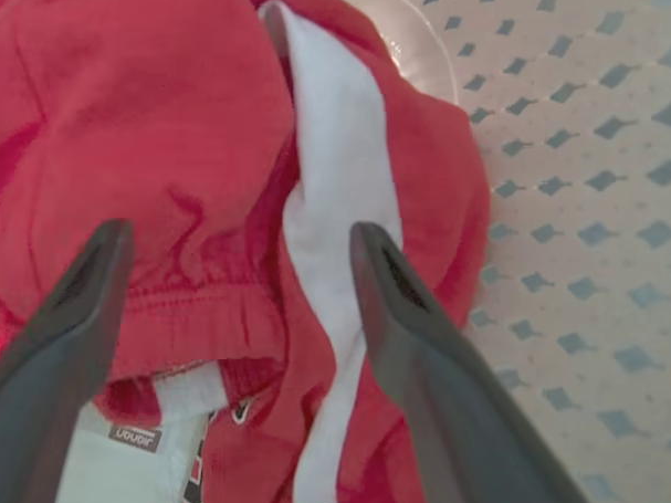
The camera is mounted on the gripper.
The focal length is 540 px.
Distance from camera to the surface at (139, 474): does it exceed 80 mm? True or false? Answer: True
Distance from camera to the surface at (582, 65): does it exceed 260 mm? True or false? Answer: False
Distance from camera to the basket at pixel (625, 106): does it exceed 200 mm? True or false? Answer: False
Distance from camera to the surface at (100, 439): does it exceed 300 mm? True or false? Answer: False
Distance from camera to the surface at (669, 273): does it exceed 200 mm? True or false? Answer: False
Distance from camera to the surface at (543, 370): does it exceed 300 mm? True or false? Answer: False
